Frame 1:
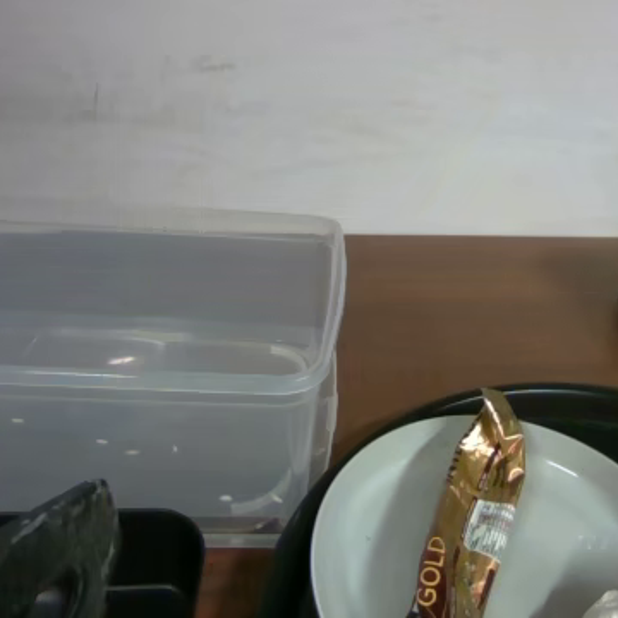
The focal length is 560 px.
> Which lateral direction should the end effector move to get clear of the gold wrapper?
Left.
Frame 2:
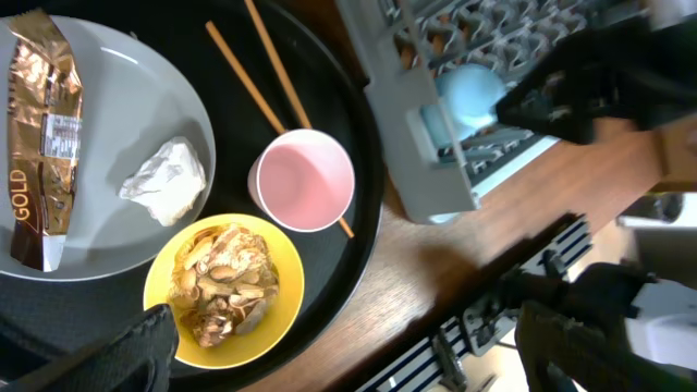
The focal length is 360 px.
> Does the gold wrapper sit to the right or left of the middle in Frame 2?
Left.
